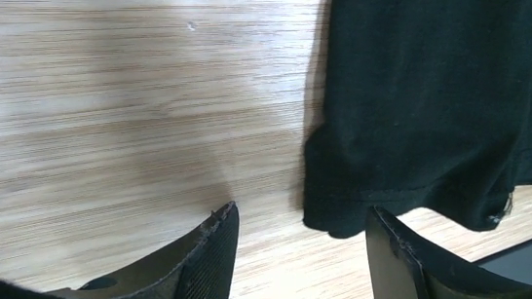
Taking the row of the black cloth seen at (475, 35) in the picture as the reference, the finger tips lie below it.
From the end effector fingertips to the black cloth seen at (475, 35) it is 4.0 inches.
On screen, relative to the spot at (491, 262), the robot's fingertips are higher.
